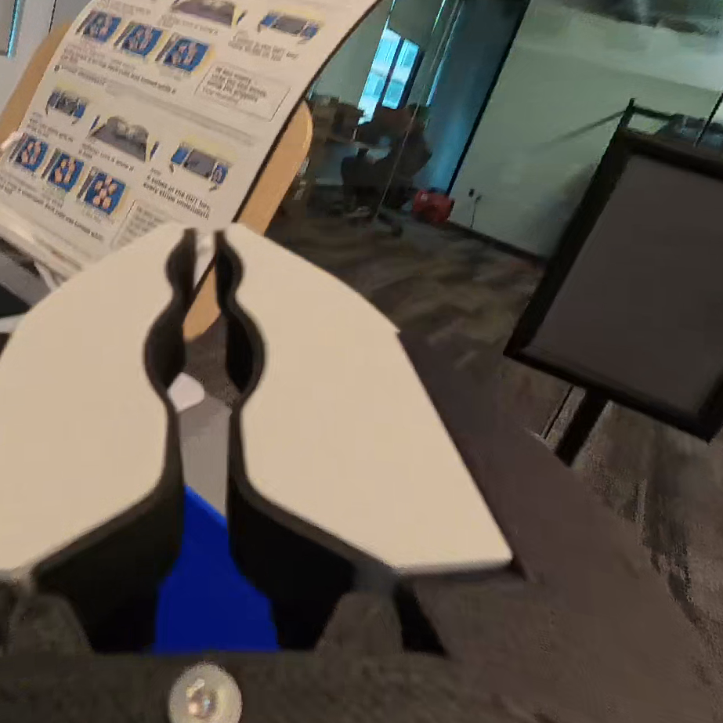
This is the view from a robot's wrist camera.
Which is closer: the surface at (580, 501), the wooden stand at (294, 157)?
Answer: The surface at (580, 501).
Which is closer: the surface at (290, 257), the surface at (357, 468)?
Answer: The surface at (357, 468).
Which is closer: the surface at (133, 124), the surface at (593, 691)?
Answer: The surface at (593, 691).
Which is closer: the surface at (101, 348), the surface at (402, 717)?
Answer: The surface at (402, 717).
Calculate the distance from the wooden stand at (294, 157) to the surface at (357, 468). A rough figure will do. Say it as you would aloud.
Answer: Forty-four centimetres.
